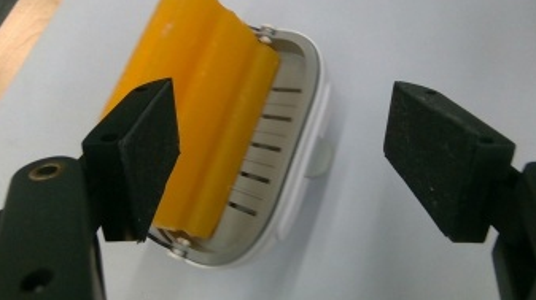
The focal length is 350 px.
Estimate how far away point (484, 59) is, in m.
0.224
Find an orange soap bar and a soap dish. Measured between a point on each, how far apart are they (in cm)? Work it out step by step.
Orange soap bar: pixel (199, 48), depth: about 16.8 cm
Soap dish: pixel (288, 156), depth: about 16.8 cm
Offset across the image: about 6.8 cm
Depth offset = 16.8 - 16.8 = 0.0 cm
Straight-line distance = sqrt(offset across the image^2 + depth offset^2) = sqrt(6.8^2 + 0.0^2) = 6.8 cm
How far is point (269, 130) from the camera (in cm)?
18.2
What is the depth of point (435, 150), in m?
0.087
